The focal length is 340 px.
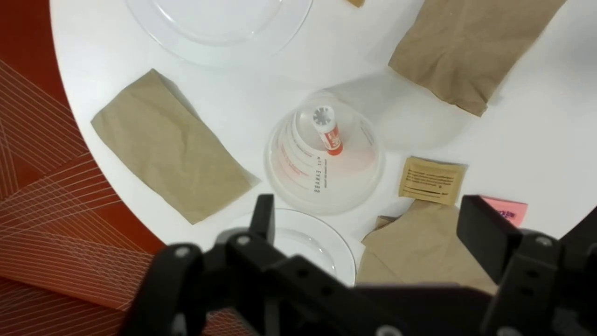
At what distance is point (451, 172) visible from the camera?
0.364 meters

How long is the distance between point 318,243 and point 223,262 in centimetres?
30.5

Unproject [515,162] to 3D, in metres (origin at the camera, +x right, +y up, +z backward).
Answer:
(0.224, 0.007, -0.360)

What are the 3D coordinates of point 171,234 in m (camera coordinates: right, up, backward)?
(-0.161, -0.082, -0.425)

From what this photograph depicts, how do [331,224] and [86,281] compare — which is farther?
[86,281]

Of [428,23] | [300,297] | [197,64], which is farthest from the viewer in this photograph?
[197,64]

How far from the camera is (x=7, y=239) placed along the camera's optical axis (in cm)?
77.7

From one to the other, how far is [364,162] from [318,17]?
15.2cm

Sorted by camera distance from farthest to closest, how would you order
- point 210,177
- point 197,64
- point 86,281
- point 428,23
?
1. point 86,281
2. point 210,177
3. point 197,64
4. point 428,23

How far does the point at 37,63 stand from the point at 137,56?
41.7cm

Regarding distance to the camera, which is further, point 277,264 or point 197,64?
point 197,64

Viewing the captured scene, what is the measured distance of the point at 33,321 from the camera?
30.95 inches

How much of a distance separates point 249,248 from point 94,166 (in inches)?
27.62

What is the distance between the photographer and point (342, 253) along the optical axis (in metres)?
0.413

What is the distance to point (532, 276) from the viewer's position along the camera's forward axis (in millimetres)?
90

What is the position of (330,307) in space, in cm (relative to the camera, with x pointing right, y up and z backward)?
(0.7, -3.2, -7.8)

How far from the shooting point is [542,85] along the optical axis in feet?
1.073

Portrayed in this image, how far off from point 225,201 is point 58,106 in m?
0.467

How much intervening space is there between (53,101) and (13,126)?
110 millimetres

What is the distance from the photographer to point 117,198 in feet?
2.349

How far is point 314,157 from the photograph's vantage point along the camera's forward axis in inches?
14.22

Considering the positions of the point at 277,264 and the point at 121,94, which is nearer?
the point at 277,264

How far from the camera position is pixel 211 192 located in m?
0.392
